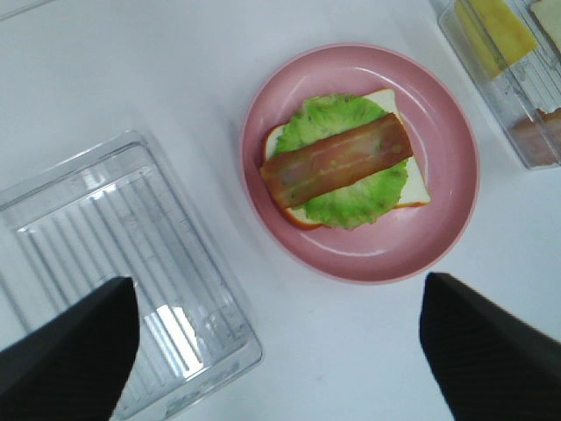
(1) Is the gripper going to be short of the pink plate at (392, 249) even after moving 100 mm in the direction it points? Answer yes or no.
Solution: Yes.
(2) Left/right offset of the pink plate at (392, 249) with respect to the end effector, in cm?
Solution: Roughly 10.3 cm to the right for the pink plate at (392, 249).
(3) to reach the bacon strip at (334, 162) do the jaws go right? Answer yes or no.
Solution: Yes.
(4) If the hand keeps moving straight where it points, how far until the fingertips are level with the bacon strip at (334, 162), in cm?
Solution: Around 23.9 cm forward.
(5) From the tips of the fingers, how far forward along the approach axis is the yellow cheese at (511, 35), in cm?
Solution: Roughly 27.1 cm.
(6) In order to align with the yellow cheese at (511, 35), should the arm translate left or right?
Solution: Going by the photo, right.
